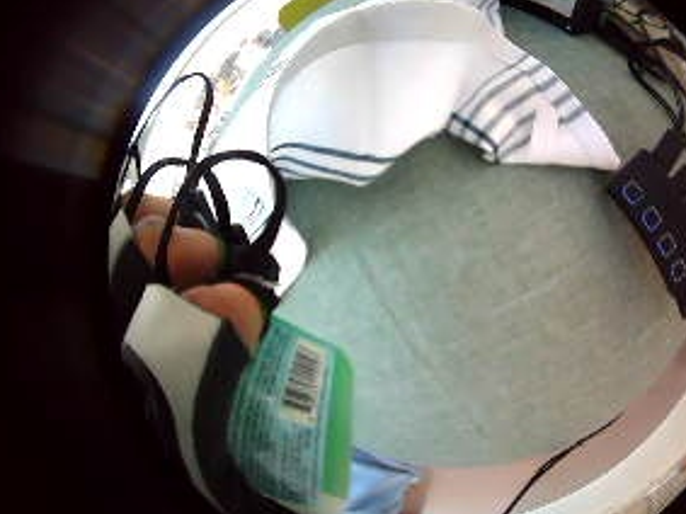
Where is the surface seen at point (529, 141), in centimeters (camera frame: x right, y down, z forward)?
(8.9, -6.2, 4.9)

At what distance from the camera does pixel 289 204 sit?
0.188 metres

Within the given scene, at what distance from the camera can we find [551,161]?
46mm

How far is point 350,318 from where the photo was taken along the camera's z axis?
0.150 metres

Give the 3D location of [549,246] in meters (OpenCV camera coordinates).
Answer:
(0.108, -0.005, 0.057)

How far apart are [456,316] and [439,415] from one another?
0.332ft

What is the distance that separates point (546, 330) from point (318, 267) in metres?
0.179

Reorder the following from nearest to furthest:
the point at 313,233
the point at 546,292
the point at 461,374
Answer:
the point at 546,292, the point at 461,374, the point at 313,233

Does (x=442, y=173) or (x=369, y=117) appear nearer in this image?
(x=369, y=117)

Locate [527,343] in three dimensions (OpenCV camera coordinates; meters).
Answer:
(0.106, 0.057, 0.067)

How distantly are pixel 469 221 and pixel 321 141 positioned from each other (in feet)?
0.314

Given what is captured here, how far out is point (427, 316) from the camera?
108 mm

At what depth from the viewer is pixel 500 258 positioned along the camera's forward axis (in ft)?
0.250

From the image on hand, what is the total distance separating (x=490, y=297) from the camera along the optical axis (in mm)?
81

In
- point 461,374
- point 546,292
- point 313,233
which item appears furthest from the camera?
point 313,233

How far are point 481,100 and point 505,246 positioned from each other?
82 millimetres

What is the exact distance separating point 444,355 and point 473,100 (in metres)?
0.158

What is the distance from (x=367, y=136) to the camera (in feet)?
0.240

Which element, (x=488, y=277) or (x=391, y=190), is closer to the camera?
(x=488, y=277)

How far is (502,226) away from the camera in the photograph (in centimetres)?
7.3

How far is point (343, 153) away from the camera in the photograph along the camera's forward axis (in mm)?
90

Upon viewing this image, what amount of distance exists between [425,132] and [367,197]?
69mm

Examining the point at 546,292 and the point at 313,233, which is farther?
the point at 313,233
